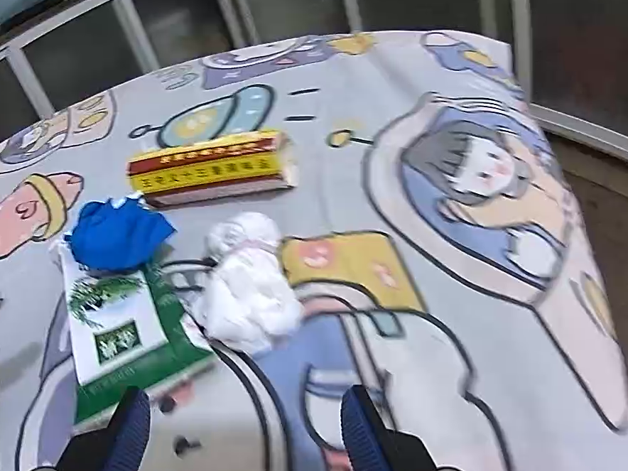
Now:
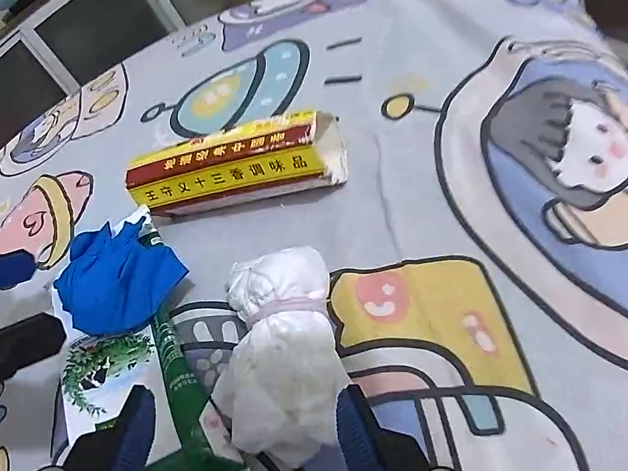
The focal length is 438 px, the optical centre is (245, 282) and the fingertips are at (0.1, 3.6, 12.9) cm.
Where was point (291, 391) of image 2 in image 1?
[252, 298]
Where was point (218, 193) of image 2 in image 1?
[199, 185]
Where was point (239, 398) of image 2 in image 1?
[213, 302]
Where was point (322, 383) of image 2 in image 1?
[275, 293]
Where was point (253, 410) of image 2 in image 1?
[224, 309]
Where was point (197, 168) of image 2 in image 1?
[186, 164]
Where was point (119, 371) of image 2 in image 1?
[114, 300]
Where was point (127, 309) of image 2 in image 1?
[129, 252]
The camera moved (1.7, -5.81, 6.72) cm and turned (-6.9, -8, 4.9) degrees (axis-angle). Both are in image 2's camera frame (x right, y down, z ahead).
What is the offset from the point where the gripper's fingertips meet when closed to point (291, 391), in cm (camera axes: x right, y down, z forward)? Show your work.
Same point in image 1: (252, 298)
Lens distortion: small
Corrected for the turn = (252, 298) rotated by (6.9, 8, -4.9) degrees = (313, 242)
Disparity in y = 242 − 391 = -149 px
Pixels from centre = 242 − 282 = -40 px
Depth = (focal length × move down − pixels from centre × move ahead) / disparity = (438 × (-5.81) − (-40) × 6.72) / (-149) = (-2544.78 − (-268.8)) / (-149) = -2275.98 / (-149) = 15.3 cm
Right of the camera ≈ 1.7 cm
Down from the camera ≈ 3.9 cm
Offset = (right, down, depth) − fingertips = (1.7, 3.9, 15.3) − (0.1, 3.6, 12.9) = (1.6, 0.3, 2.4) cm
Between the fingers? no
